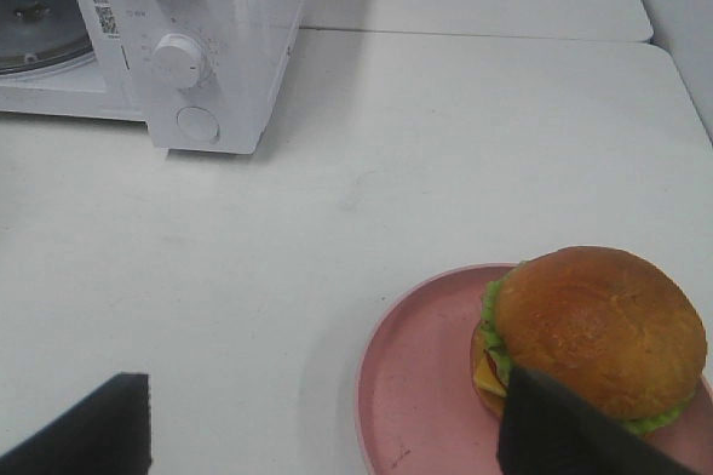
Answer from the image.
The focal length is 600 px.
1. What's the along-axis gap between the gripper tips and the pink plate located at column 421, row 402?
Around 22.5 centimeters.
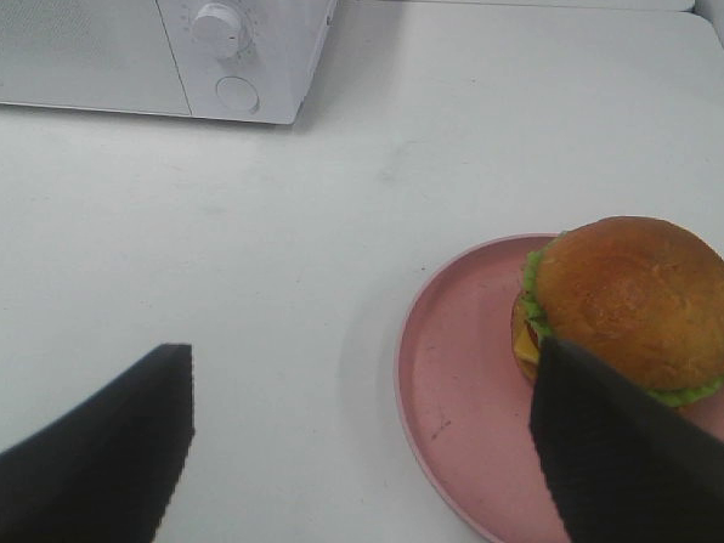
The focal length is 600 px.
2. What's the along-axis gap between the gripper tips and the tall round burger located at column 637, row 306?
Around 16.8 centimeters.
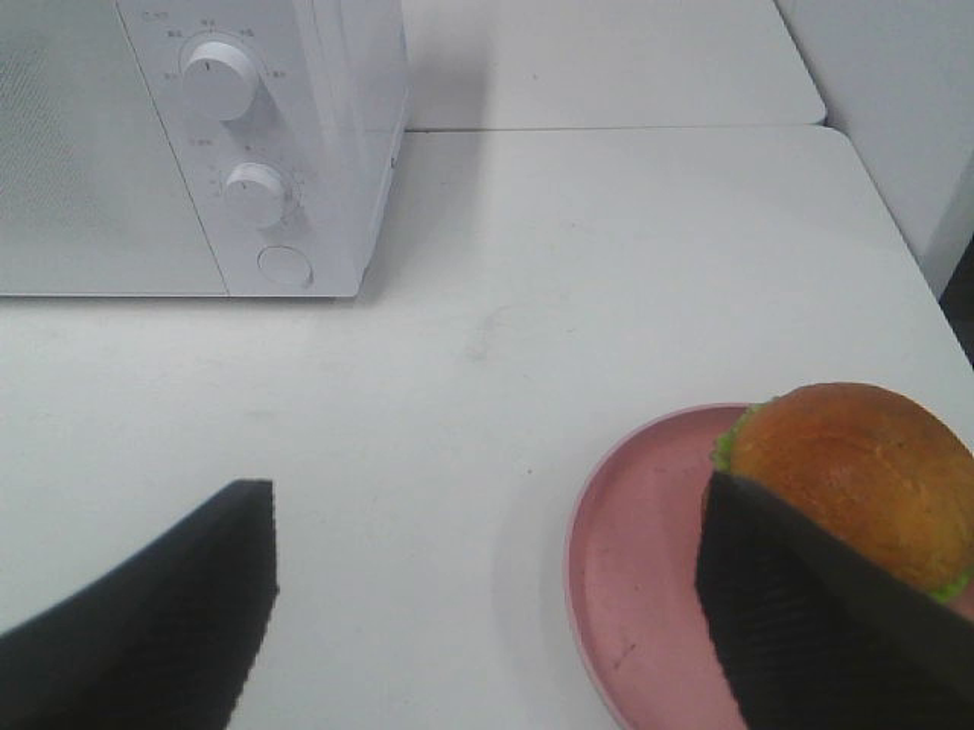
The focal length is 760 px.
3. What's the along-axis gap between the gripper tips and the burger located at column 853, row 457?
Around 18.2 centimeters.
